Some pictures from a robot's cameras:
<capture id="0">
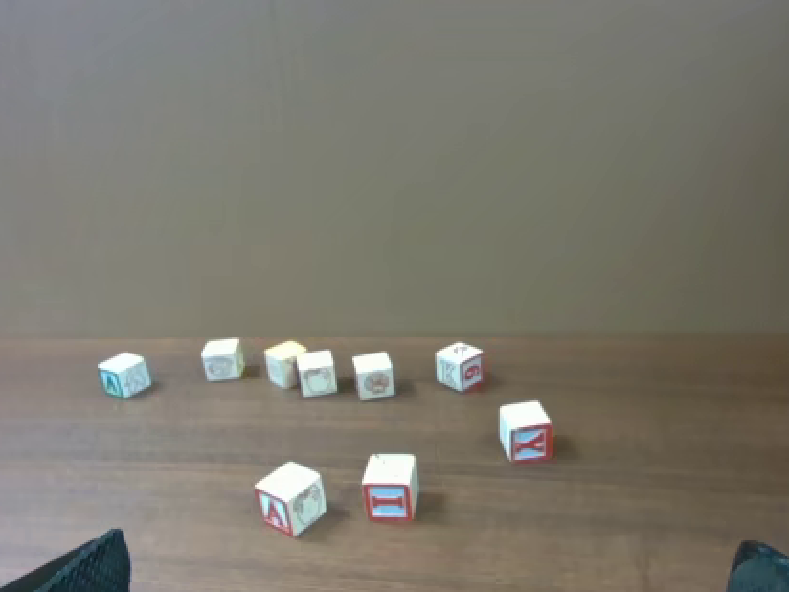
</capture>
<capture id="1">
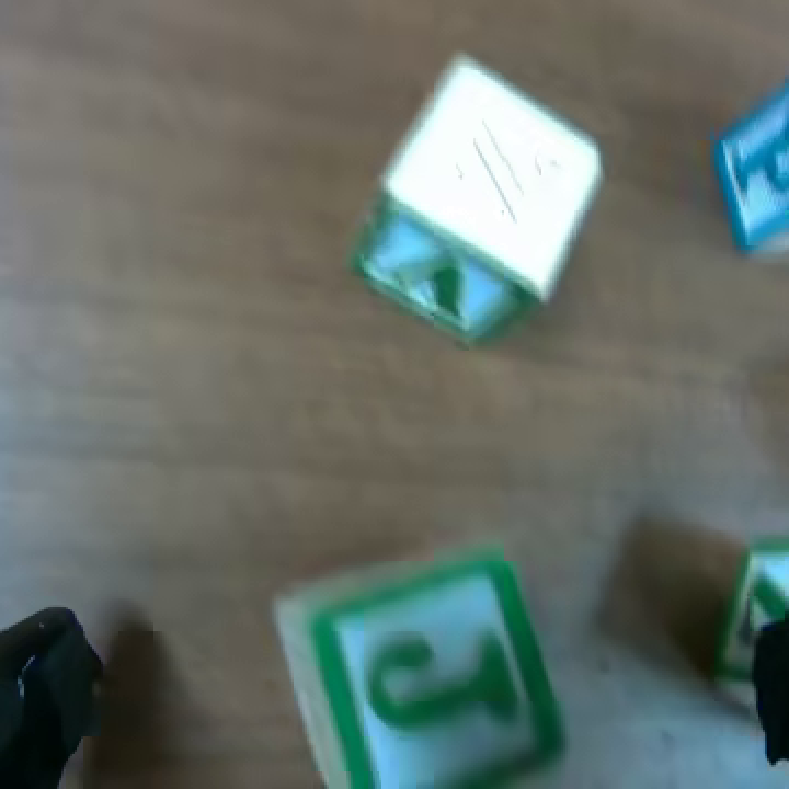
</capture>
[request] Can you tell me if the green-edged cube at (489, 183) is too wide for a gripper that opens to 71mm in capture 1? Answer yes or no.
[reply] no
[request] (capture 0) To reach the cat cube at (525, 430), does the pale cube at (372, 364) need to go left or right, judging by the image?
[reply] right
